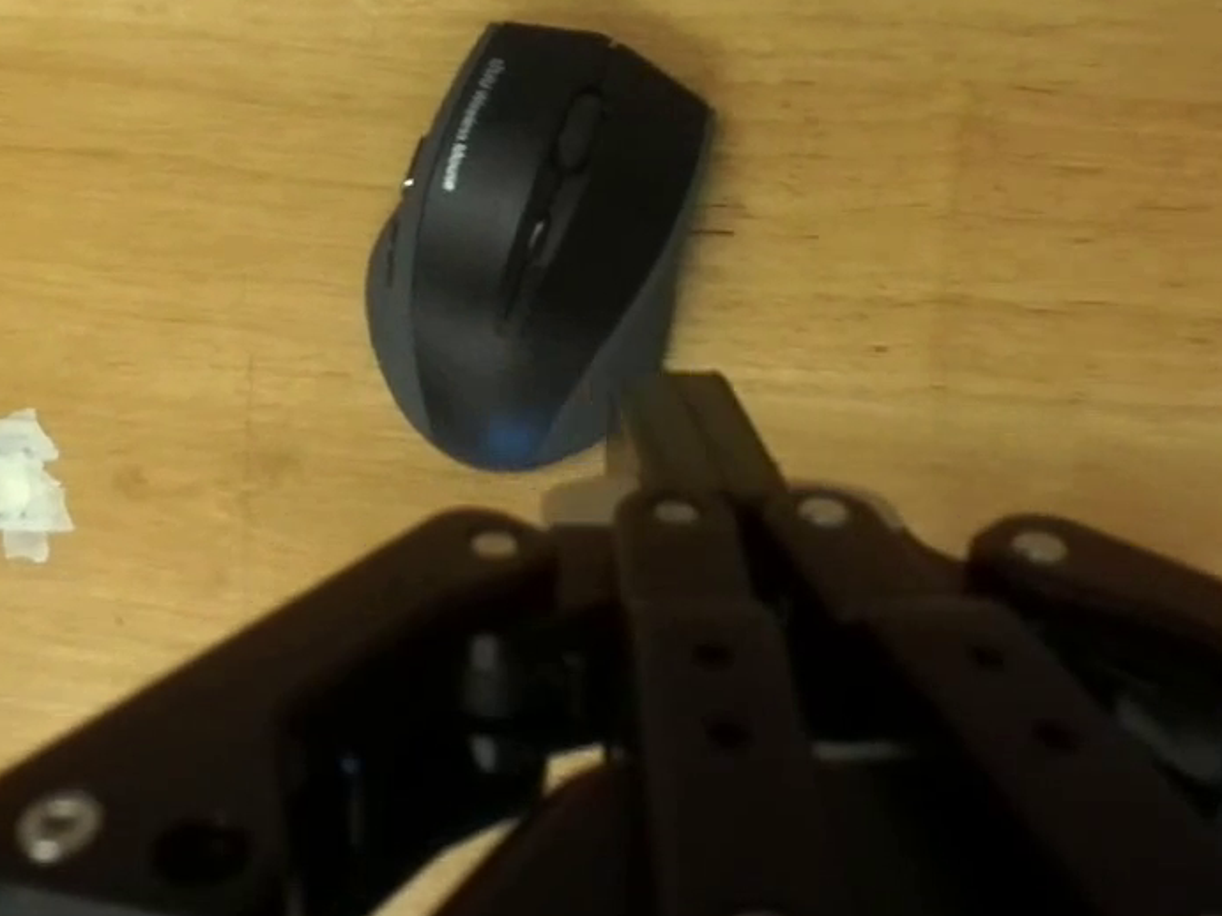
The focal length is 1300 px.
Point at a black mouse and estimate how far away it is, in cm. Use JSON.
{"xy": [529, 250], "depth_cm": 26.9}
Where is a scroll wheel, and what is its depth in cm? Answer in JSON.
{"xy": [575, 140], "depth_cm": 26.8}
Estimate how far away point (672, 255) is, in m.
0.278
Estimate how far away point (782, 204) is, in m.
0.293
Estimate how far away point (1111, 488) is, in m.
0.300
